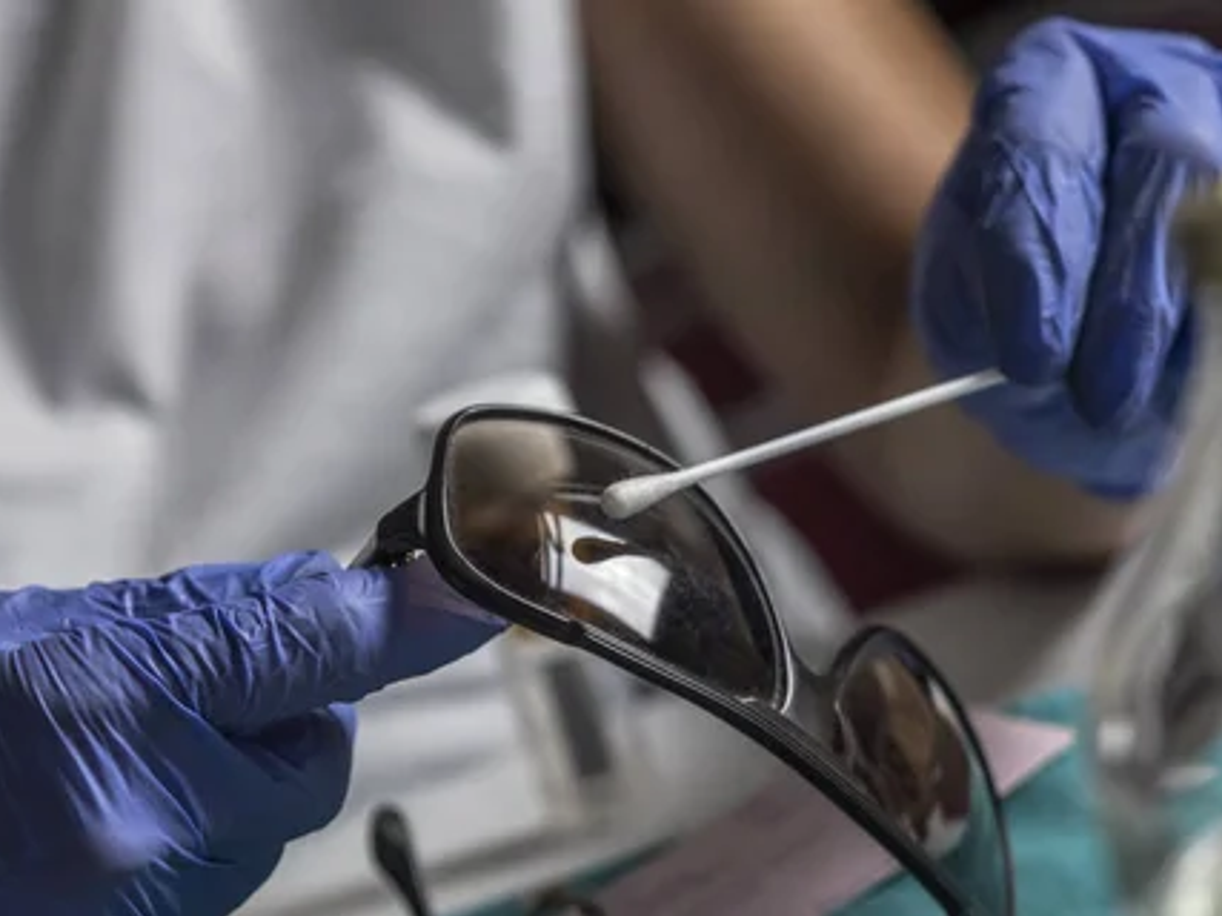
closer to camera: the black eyeglasses or the blue latex glove at (1091, 239)? -> black eyeglasses
Tell me the distance between the camera and pixel (465, 868). Answer in centimeters. Round it. Digits only. -> 70
How much more remote from the camera is pixel (319, 908) than pixel (1194, 739)? Answer in centimeters. Round it. Digits only. -> 29
Using depth, how far is the blue latex glove at (1091, 239) from the pink paper at (765, 868)? Answer in centimeters. Round it. Digits only. -> 15
The pink paper — depth? Answer in centimeters. Round it. Digits only. -> 63
What is the distance between the camera and pixel (708, 768)? Answer in centimeters. Round it. Digits only. -> 73
Kindly provide the distance between pixel (465, 868) and the black eyeglasses at (705, 659). Answer in centimeters. Round it. Digits only. -> 17
what is distance between pixel (319, 908) and pixel (708, 768)
Answer in centimeters. Round it. Digits only. -> 10
